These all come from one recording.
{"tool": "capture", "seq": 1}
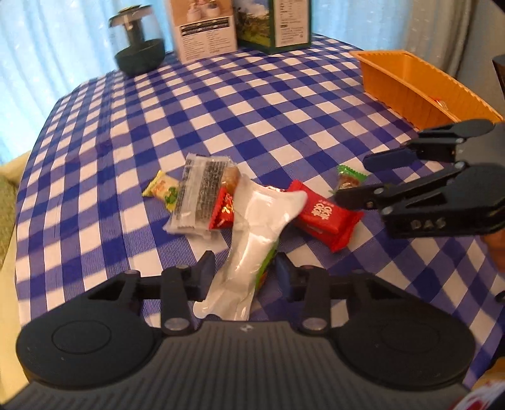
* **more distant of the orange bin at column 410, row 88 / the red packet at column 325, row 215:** the orange bin
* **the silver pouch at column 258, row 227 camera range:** 15.2 centimeters
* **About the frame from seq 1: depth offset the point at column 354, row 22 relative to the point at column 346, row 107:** 36.7 centimeters
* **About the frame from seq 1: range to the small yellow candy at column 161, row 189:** 21.7 centimeters
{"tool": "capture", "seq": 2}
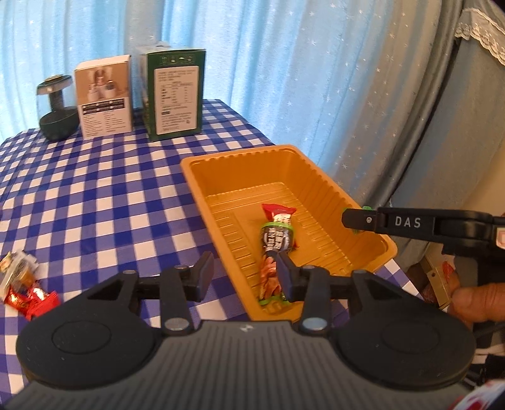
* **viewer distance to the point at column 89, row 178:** 37.2 centimeters
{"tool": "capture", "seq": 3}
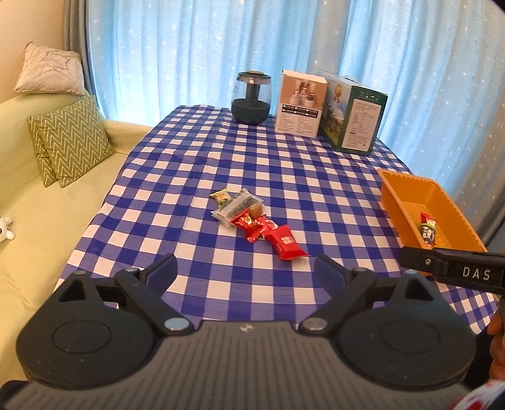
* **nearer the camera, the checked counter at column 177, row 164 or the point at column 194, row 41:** the checked counter at column 177, row 164
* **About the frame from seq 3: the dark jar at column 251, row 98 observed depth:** 70.9 centimeters
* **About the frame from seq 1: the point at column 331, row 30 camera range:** 71.4 centimeters
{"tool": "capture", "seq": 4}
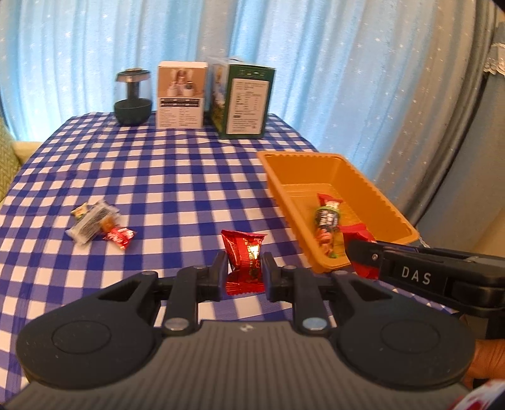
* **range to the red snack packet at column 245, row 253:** 15.0 centimeters
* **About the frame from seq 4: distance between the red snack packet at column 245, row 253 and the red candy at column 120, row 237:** 23.2 centimeters
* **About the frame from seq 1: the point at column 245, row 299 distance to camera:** 14.4 centimeters
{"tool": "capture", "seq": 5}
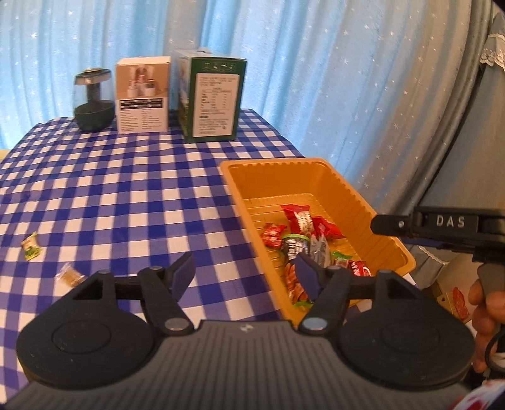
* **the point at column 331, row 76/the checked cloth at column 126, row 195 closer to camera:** the checked cloth at column 126, row 195
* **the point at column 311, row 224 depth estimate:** 34.7 centimeters
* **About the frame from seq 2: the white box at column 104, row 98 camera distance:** 44.3 centimeters
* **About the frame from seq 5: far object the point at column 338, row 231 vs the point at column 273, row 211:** the point at column 273, row 211
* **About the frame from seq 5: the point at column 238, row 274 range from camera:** 29.7 centimeters
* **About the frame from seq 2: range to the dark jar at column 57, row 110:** 44.2 centimeters
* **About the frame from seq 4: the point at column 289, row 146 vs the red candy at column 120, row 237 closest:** the red candy at column 120, row 237
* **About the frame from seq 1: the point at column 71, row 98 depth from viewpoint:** 43.8 centimeters
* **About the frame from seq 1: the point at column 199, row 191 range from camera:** 19.7 centimeters
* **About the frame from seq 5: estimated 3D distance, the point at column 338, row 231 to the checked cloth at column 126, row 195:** 35.4 centimeters
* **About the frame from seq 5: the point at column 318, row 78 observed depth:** 77.5 centimeters
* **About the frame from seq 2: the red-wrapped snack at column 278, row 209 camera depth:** 33.3 centimeters
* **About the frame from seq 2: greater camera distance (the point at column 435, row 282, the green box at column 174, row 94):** the point at column 435, row 282
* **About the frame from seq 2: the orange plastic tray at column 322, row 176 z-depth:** 36.9 centimeters
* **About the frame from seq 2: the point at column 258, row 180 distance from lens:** 42.1 centimeters
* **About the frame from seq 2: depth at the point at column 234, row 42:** 64.8 centimeters
